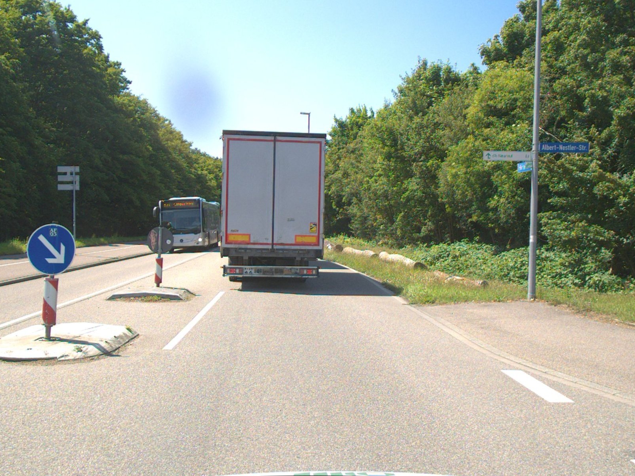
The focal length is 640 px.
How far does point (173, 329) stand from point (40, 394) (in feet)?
12.4

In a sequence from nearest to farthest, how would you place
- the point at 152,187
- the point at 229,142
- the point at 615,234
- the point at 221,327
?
the point at 221,327 → the point at 229,142 → the point at 615,234 → the point at 152,187

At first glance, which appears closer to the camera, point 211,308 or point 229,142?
point 211,308

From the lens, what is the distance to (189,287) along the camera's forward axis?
1643cm

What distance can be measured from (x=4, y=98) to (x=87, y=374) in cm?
3887

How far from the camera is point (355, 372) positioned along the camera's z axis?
7151mm

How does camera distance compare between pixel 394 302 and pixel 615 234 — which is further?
pixel 615 234

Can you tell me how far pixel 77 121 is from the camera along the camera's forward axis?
5372 centimetres

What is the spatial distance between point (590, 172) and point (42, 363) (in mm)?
14560

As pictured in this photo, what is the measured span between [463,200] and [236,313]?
842 inches

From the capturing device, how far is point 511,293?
14.1 meters

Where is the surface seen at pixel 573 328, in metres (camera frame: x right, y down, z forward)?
(3.91, 1.32, 9.84)

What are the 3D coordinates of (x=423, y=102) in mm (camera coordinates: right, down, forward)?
(6062, -7422, 36777)

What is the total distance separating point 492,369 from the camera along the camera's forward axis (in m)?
7.37

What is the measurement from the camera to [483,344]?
894cm

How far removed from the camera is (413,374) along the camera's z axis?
7072mm

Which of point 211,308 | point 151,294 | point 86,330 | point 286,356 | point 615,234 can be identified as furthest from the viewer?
point 615,234

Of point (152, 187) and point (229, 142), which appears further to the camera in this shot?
point (152, 187)

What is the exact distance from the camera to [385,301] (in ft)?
46.0

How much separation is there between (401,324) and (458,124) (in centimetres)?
1854

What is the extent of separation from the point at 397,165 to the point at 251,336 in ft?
101

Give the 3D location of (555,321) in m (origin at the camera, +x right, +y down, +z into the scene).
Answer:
(3.92, 1.31, 10.62)

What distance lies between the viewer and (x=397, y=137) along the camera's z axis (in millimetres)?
38230
